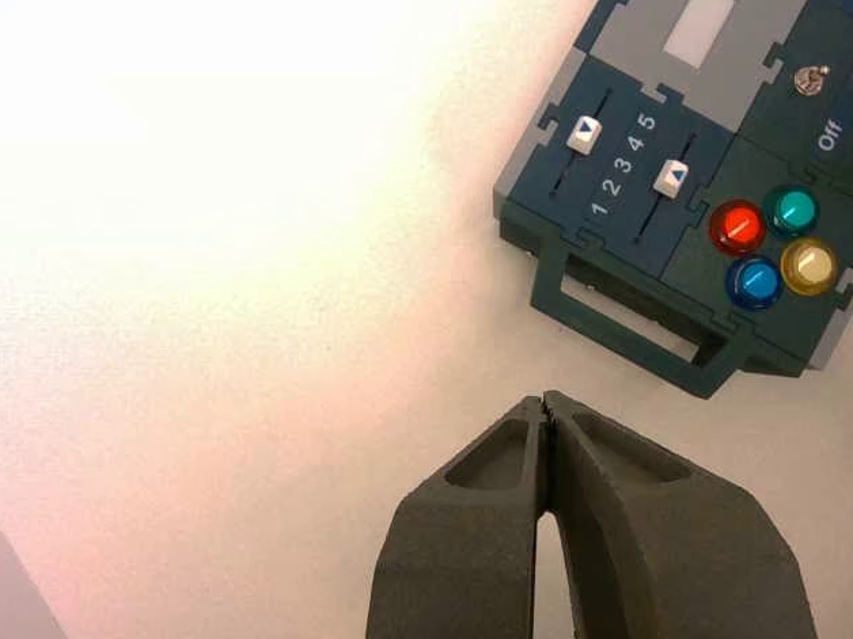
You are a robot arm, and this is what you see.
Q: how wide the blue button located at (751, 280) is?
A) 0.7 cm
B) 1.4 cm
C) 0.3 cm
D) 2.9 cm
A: D
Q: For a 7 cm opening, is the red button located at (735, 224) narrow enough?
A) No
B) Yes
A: B
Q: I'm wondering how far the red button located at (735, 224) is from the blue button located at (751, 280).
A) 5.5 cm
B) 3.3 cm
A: B
